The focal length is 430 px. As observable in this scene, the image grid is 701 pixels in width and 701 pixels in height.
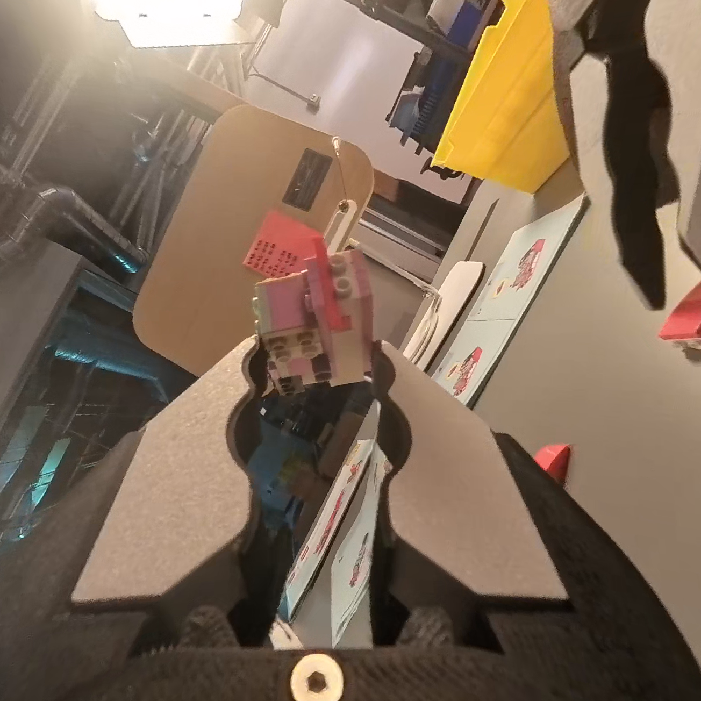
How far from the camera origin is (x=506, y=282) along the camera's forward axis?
385 mm

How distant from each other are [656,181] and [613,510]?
12.4 cm

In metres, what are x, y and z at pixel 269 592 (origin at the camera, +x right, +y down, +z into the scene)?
(-0.079, 0.234, 0.390)

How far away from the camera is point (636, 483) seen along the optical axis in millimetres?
154

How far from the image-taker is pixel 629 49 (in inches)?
6.80

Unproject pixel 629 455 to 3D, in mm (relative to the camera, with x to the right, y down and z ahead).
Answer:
(101, 40, 163)

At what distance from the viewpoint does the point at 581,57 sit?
188mm

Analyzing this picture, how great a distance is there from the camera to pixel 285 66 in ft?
16.96

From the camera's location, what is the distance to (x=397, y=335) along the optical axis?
439.3 cm

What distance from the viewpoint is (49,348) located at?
3.45m

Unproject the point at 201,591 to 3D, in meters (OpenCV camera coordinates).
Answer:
(-0.023, 0.037, 0.061)

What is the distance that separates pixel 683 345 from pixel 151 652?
7.56 inches

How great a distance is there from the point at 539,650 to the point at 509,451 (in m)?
0.04

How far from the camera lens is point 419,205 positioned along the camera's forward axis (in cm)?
310.0

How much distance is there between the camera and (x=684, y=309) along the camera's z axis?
166 millimetres
